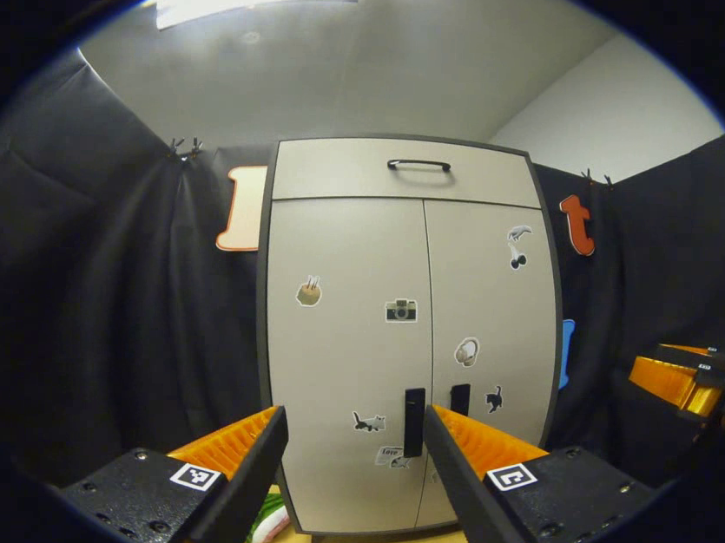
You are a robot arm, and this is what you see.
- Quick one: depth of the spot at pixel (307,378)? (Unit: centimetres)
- Around 38.2 cm.
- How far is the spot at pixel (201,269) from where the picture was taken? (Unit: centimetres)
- Maybe 79.5 cm.
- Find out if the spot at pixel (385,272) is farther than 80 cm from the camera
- No
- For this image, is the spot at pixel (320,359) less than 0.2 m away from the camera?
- No
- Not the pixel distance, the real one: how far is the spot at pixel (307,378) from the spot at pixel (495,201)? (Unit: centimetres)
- My estimate is 48.4 cm.
